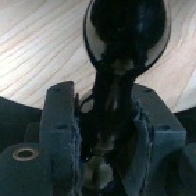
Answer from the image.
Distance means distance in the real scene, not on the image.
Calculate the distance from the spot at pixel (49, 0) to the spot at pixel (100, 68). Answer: About 13.3 centimeters
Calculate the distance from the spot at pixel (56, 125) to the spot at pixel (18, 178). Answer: About 2.0 centimeters
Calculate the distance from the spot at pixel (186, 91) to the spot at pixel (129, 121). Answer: About 7.2 centimeters
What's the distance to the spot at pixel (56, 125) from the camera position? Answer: About 8.1 centimeters
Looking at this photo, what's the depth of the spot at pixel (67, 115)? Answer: About 8.6 centimeters
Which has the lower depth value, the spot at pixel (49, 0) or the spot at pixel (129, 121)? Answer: The spot at pixel (129, 121)
